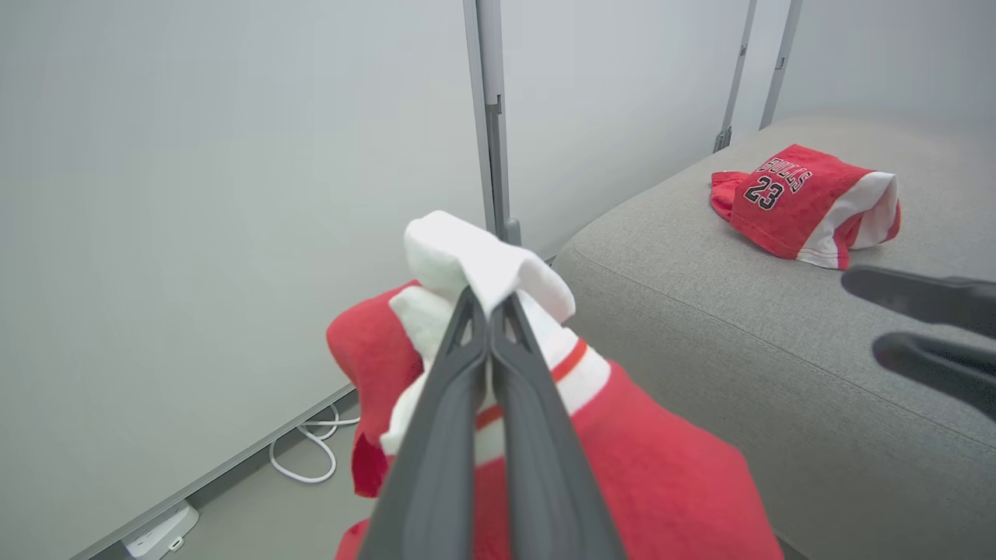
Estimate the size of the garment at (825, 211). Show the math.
Actual span ~ 24.2 cm
Endpoints: (713, 177), (897, 233)
Apparent span = sqrt((897 - 713)**2 + (233 - 177)**2) = 192 px
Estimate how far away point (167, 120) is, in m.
0.407
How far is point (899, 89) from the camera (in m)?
0.982
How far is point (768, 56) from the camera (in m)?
1.172
